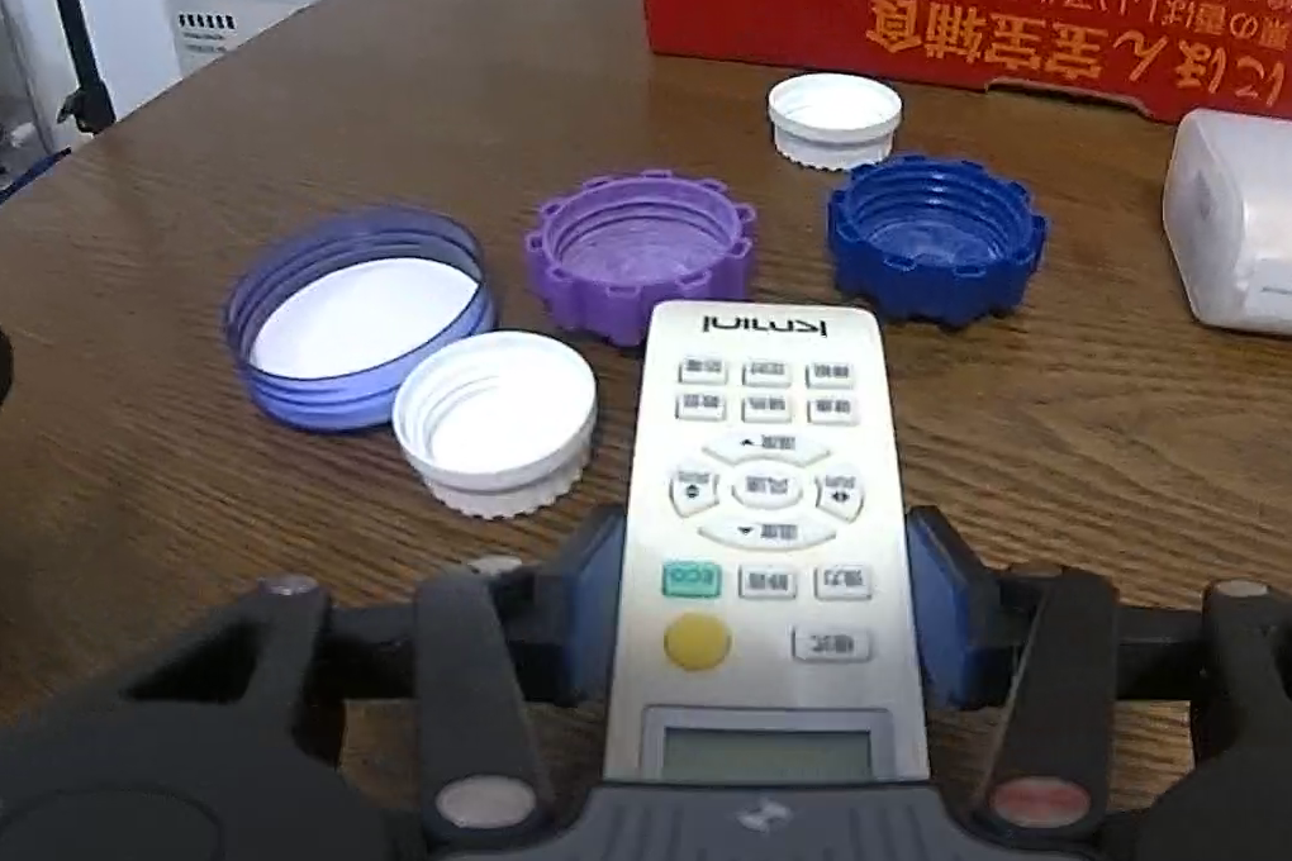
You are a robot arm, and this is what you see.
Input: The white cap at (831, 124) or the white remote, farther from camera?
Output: The white cap.
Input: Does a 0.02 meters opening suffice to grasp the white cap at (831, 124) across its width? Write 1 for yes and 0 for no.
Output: 0
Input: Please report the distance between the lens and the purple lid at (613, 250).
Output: 0.218 meters.
